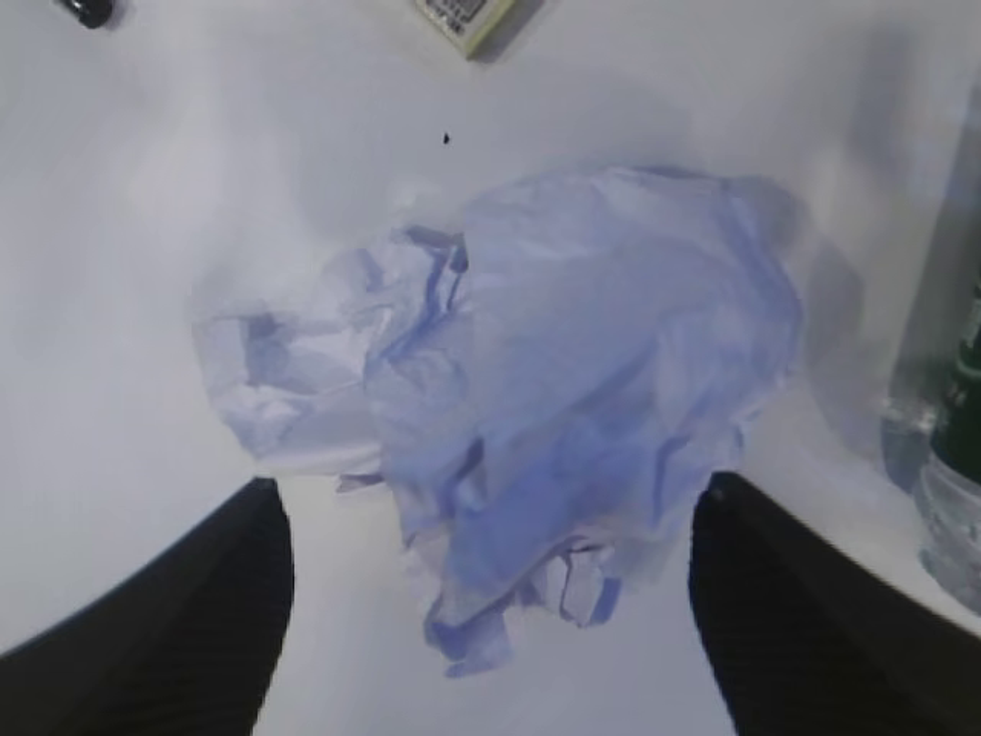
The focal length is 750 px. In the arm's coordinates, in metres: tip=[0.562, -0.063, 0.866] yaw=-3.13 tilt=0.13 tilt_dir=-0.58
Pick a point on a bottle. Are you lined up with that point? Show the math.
Bottle: at (948, 489)
Spot straight below the gripper: (486, 497)
Error right in the picture ≈ 0.095 m
Error up in the picture ≈ -0.019 m
Picture right, in the arm's axes = (cos(yaw), sin(yaw)) = (cos(-3.13), sin(-3.13)) = (-1.000, -0.012)
Picture up, in the arm's axes = (-sin(yaw), cos(yaw)) = (0.012, -1.000)
Move = error right · picture right + error up · picture up = 0.095 · (-1.000, -0.012) + (-0.019) · (0.012, -1.000) = (-0.095, 0.018) m
New position = tip + move = (0.562, -0.063) + (-0.095, 0.018) = (0.467, -0.045) m
Distance to move = √((-0.095)² + 0.018²) = 0.097 m
Lined up (within 0.02 m)? 0.097 ≥ 0.02, so no
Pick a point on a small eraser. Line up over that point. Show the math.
Small eraser: at (465, 22)
Spot straight below the gripper: (486, 497)
Error right in the picture ≈ -0.011 m
Error up in the picture ≈ 0.073 m
Picture right, in the arm's axes = (cos(yaw), sin(yaw)) = (cos(-3.13), sin(-3.13)) = (-1.000, -0.012)
Picture up, in the arm's axes = (-sin(yaw), cos(yaw)) = (0.012, -1.000)
Move = error right · picture right + error up · picture up = -0.011 · (-1.000, -0.012) + 0.073 · (0.012, -1.000) = (0.012, -0.073) m
New position = tip + move = (0.562, -0.063) + (0.012, -0.073) = (0.574, -0.136) m
Distance to move = √(0.012² + (-0.073)²) = 0.074 m
Lined up before moving (within 0.02 m)? 0.074 ≥ 0.02, so no
